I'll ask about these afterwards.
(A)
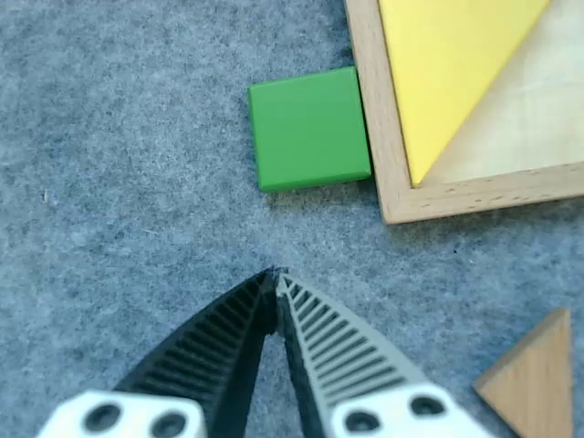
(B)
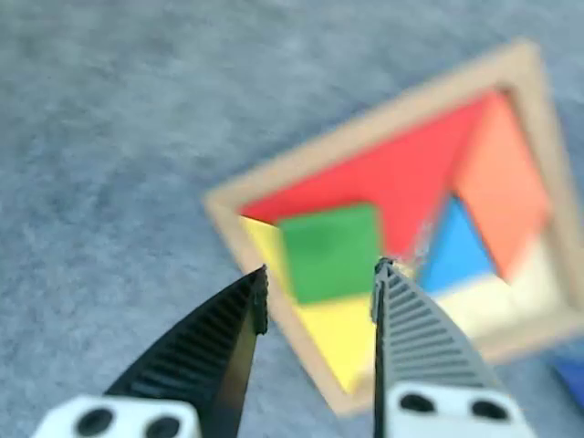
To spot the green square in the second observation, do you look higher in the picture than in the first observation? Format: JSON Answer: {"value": "no"}
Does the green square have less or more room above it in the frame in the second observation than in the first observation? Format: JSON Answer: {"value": "more"}
